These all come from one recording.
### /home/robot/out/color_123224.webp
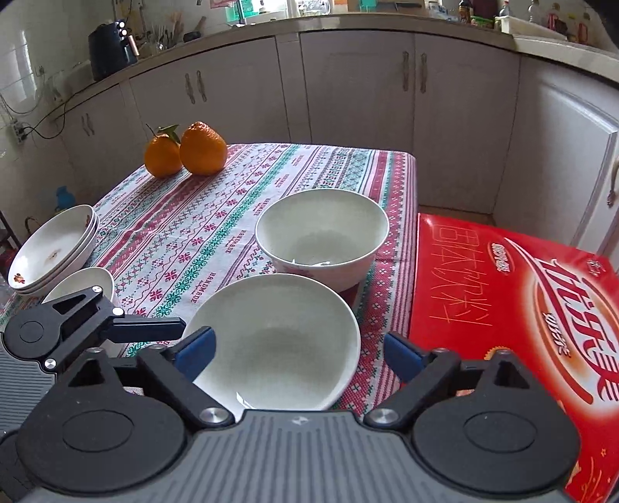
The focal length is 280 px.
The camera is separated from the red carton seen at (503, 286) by 24.1 cm.
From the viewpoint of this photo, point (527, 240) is 28.3 cm away.
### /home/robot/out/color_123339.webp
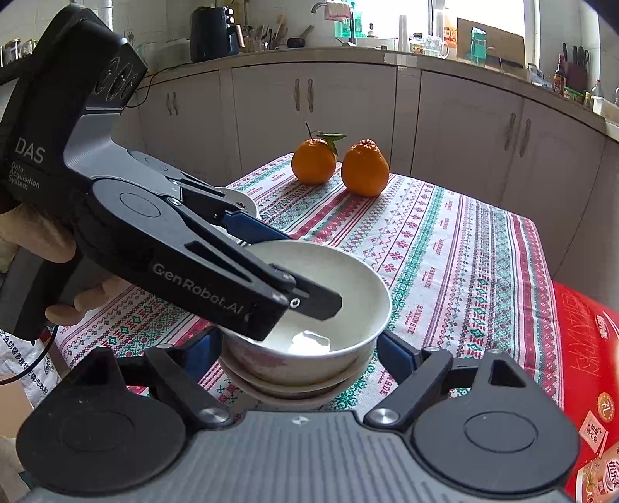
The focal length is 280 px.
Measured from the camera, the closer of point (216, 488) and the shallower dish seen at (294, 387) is point (216, 488).
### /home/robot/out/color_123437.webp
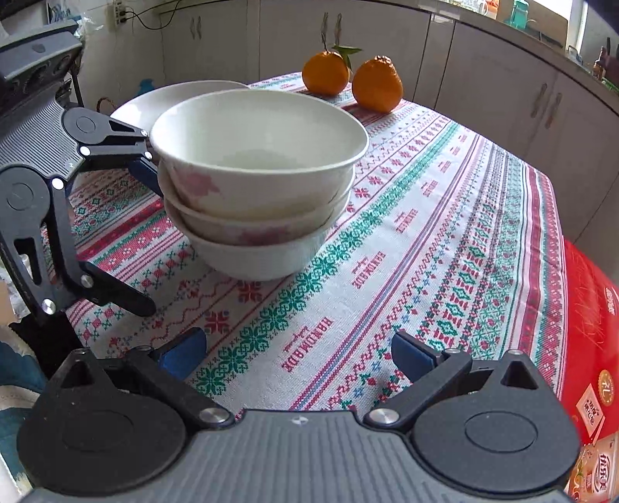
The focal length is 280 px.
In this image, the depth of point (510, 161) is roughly 36.4 cm.
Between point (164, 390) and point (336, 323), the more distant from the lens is point (336, 323).
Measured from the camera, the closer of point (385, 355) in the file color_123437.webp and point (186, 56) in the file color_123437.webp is point (385, 355) in the file color_123437.webp.
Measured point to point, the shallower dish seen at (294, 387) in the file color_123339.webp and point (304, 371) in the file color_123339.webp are 1.7 cm apart.
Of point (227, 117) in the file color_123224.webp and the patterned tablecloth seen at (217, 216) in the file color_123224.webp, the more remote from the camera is point (227, 117) in the file color_123224.webp.
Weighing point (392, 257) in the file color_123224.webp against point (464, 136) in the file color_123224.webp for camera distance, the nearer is point (392, 257) in the file color_123224.webp.
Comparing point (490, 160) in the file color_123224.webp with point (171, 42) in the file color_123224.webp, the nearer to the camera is point (490, 160) in the file color_123224.webp.
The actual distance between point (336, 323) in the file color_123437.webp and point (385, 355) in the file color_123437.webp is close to 3.5 cm.
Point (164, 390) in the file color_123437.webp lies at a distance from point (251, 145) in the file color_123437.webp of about 16.0 cm.
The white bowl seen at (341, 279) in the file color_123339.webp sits 18.9 cm from the camera.
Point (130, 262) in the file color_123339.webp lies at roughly 7.7 cm from the camera.
